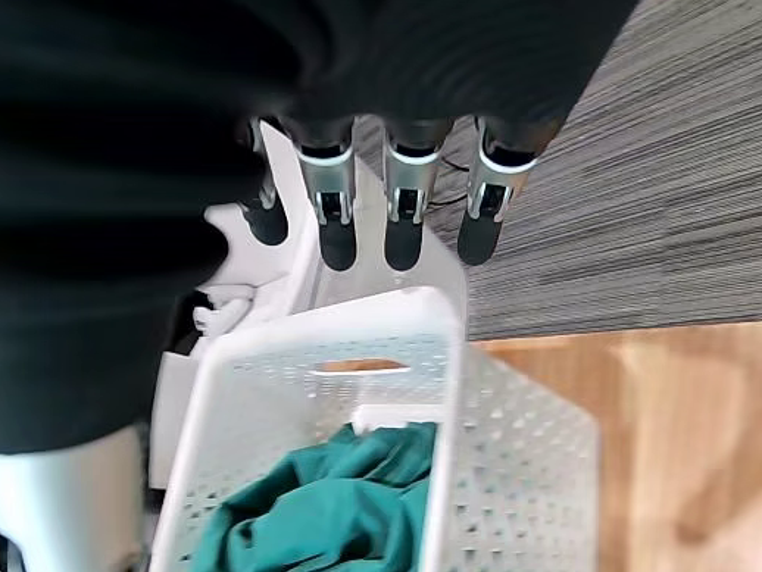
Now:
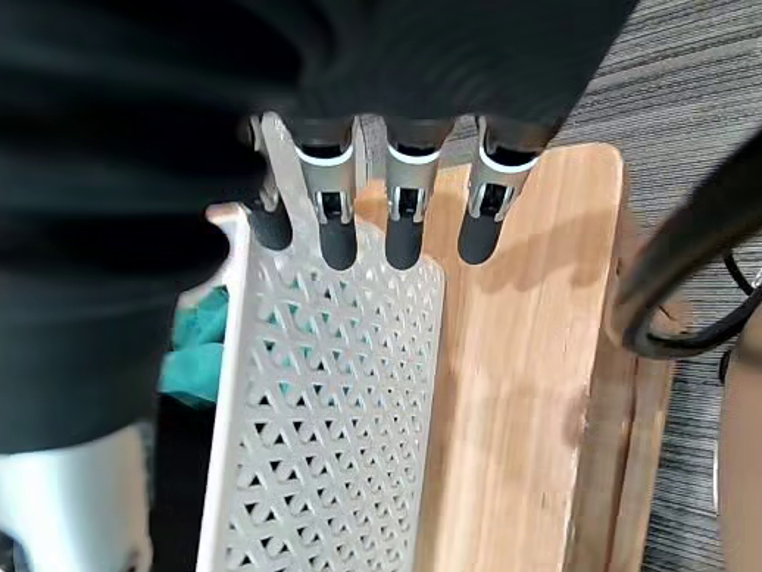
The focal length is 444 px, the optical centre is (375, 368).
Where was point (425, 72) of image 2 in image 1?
on the gripper
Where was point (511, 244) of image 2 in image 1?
[687, 414]
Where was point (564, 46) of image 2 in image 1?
on the gripper
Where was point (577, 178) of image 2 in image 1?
out of view
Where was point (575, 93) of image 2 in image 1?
on the gripper
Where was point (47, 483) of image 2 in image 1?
on the gripper
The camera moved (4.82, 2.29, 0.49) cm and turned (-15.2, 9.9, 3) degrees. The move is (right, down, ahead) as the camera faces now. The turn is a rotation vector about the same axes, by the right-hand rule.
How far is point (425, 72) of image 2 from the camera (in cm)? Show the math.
Same point in image 1: it moves with the camera, so can't triangulate
Depth by eye ~ 5.8 cm
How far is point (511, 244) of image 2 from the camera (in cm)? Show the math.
Same point in image 1: (687, 414)
Lens distortion: small
With the camera's turn undone = (687, 414) rotated by (15.2, -9.9, -3) degrees = (585, 283)
Disparity in x = 585 - 511 = 74 px
Pixels from centre = 585 - 375 = 210 px
Depth = (focal length * move right - pixels from centre * move ahead) / disparity = (444 * 4.82 - 210 * 0.49) / 74 = (2140.08 - 102.9) / 74 = 2037.18 / 74 = 27.5 cm
